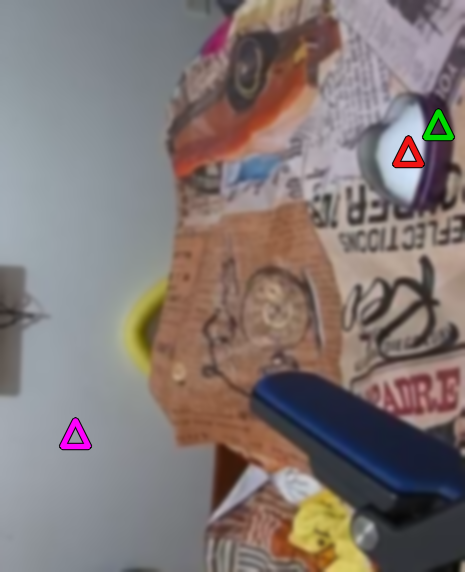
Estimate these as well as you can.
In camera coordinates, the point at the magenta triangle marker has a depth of 1592 mm.
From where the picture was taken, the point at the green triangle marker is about 404 mm away.
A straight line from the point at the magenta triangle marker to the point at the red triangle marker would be 1450 mm long.
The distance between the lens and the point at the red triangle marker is 441 mm.
